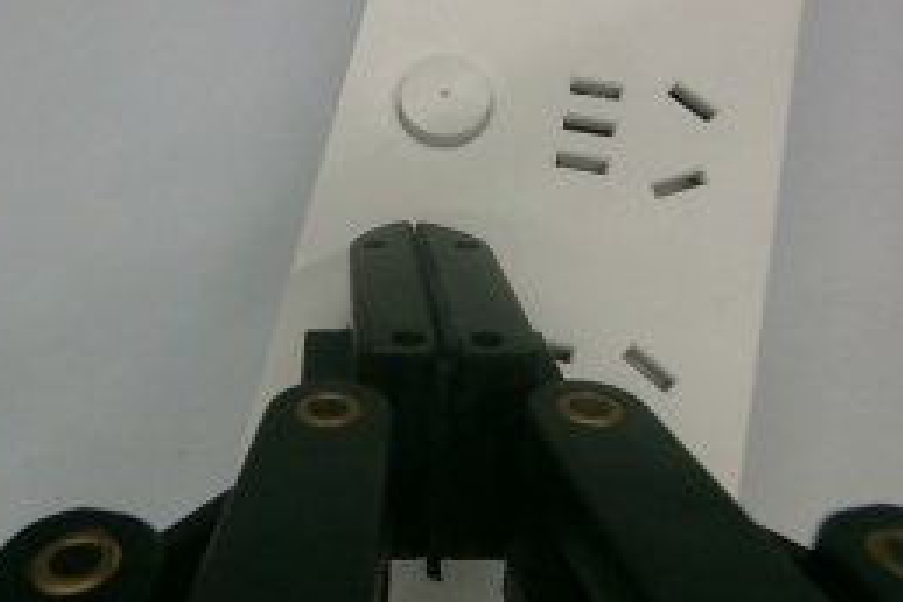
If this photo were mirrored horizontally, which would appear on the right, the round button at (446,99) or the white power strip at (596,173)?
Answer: The round button
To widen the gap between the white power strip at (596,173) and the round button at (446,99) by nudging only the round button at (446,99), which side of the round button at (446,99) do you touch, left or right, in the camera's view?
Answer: Right
